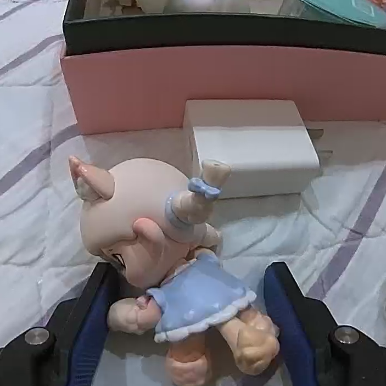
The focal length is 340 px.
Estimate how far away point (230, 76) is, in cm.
13.0
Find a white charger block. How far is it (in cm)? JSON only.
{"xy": [251, 151], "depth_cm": 12.6}
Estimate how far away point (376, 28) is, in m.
0.116
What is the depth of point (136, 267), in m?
0.096
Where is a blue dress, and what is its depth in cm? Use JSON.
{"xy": [203, 297], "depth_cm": 9.2}
